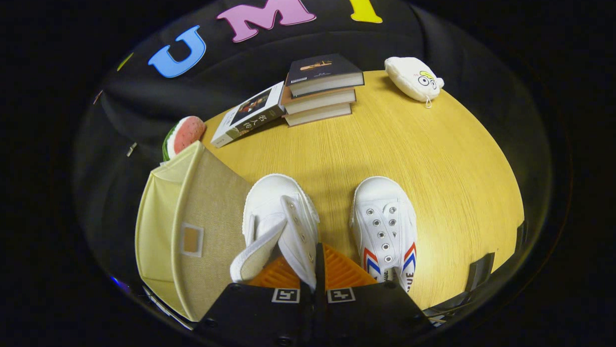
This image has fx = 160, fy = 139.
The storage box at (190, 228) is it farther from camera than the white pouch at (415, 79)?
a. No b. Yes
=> a
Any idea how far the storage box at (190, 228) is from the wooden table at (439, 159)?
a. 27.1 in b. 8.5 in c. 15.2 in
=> c
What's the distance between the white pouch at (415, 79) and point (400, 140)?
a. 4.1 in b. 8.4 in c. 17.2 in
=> b
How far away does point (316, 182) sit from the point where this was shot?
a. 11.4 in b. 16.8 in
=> a
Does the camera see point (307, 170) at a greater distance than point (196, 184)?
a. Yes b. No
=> a
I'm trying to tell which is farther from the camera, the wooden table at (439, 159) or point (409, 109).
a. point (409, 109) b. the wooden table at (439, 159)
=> a
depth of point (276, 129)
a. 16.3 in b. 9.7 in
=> a
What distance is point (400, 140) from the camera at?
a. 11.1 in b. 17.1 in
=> a
